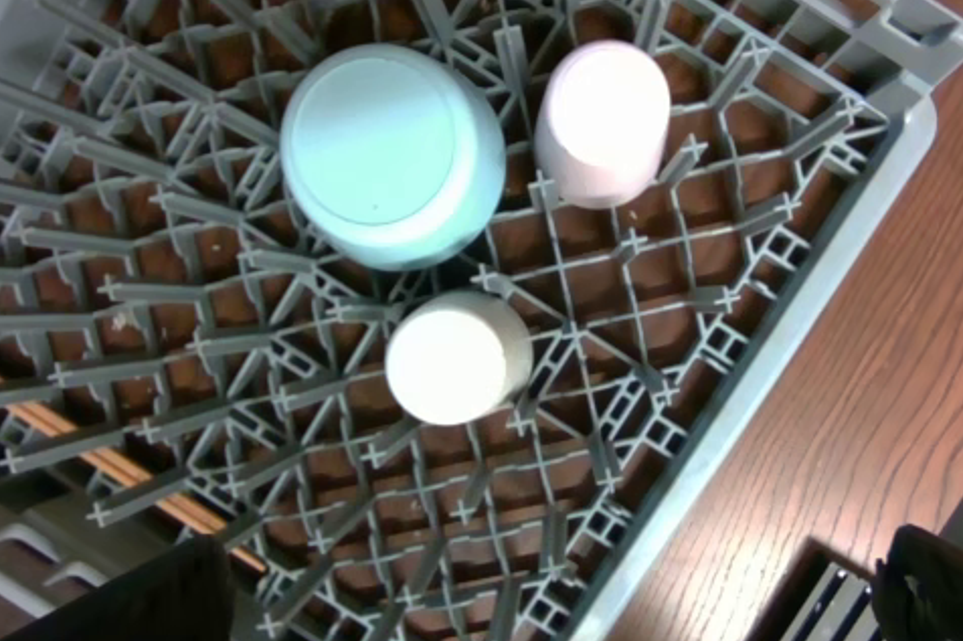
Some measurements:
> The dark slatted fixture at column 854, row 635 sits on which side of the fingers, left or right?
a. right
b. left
a
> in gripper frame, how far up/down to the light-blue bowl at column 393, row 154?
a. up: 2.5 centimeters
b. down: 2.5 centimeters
a
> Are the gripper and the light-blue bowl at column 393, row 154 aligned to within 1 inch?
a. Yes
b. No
b
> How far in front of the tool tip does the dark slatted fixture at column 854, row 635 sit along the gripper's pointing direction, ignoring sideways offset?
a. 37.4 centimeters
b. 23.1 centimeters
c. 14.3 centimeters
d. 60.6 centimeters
b
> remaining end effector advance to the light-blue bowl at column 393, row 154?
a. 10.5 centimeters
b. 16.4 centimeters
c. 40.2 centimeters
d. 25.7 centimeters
d
